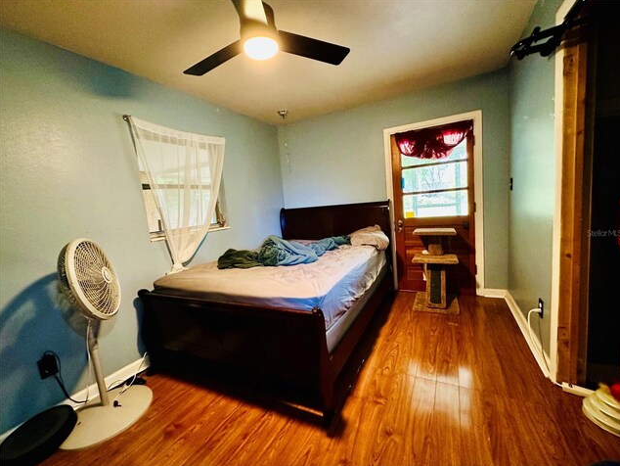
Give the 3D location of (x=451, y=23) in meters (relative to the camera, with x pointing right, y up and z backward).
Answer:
(1.01, 1.50, -1.81)

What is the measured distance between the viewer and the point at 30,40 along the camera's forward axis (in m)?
1.63

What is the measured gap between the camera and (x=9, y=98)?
1529 millimetres

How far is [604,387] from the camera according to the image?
1359 millimetres

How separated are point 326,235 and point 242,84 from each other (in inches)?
80.8

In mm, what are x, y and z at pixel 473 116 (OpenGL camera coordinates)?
(1795, 1272, -2766)

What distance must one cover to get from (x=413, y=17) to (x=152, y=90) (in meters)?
2.21

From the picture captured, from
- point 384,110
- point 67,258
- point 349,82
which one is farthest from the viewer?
point 384,110

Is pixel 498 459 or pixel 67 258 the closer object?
pixel 498 459

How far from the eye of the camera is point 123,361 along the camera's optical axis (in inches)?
78.4

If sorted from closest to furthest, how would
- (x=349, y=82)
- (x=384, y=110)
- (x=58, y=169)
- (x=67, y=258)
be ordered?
(x=67, y=258), (x=58, y=169), (x=349, y=82), (x=384, y=110)

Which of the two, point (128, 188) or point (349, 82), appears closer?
point (128, 188)

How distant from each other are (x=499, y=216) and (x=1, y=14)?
4.19m

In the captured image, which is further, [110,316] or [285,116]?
[285,116]

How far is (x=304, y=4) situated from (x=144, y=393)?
2.81 metres

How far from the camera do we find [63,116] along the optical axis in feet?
5.72

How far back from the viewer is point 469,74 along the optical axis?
8.83ft

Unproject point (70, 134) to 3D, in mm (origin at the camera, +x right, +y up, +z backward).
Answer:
(-1673, 689, -1776)

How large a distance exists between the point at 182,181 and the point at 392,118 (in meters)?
2.54

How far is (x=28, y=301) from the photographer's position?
1.56 metres

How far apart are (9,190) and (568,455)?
10.6 ft

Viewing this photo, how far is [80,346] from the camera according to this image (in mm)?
1761

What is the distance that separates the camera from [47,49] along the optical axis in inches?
66.5
